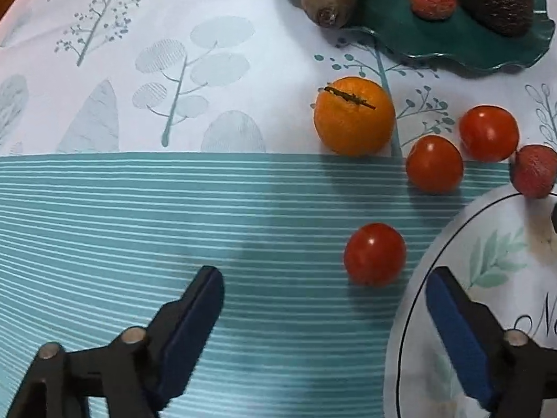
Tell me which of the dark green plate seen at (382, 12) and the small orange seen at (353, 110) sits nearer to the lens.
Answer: small orange
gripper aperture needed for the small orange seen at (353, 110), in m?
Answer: 0.04
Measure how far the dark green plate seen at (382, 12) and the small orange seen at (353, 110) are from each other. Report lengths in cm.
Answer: 11
